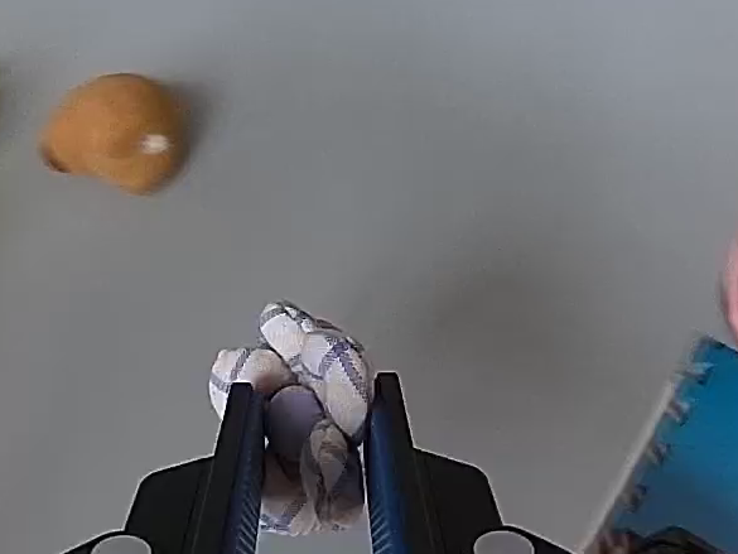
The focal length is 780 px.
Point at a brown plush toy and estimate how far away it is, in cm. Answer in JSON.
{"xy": [119, 129], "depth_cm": 22.1}
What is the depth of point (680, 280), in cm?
19.5
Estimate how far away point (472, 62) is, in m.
0.26
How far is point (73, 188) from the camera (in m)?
0.24
